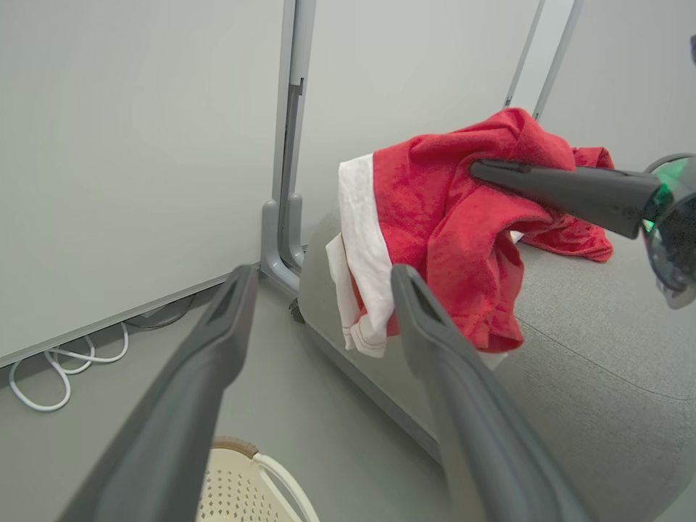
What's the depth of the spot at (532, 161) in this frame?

Approximately 173 millimetres

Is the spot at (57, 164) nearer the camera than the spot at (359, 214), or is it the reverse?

The spot at (359, 214)

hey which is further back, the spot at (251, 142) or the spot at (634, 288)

The spot at (251, 142)

